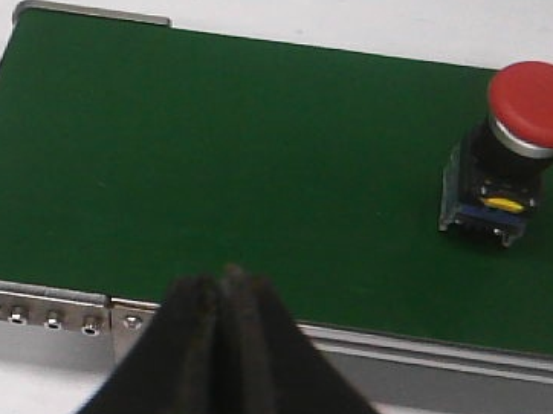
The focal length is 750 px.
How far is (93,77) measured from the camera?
1.139 ft

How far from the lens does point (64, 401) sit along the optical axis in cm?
33.5

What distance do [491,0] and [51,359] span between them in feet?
1.207

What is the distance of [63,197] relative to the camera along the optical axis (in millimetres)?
310

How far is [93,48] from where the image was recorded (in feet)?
1.170

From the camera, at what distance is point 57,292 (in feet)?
0.942

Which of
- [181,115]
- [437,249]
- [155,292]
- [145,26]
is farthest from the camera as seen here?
[145,26]

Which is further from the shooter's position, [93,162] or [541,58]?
[541,58]

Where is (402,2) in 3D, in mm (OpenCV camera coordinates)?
(84, -138, 504)

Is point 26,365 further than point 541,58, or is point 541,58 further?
point 541,58

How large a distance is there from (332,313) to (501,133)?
93 mm

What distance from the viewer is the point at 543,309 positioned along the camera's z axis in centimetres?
31.2

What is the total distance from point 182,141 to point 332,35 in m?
0.182

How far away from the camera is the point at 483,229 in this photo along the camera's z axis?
31.7 cm

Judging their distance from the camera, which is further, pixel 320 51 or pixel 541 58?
pixel 541 58

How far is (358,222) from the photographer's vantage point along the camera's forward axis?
12.73 inches

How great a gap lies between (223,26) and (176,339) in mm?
401

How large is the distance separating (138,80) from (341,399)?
0.290 m

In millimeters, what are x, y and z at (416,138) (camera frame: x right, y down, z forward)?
(65, -32, 353)

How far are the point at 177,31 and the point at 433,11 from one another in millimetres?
207

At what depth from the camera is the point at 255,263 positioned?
30.6 centimetres

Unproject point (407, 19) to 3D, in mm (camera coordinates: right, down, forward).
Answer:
(86, -124, 495)

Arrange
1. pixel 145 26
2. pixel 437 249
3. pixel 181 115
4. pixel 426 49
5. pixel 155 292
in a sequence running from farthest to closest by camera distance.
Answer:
pixel 426 49 → pixel 145 26 → pixel 181 115 → pixel 437 249 → pixel 155 292
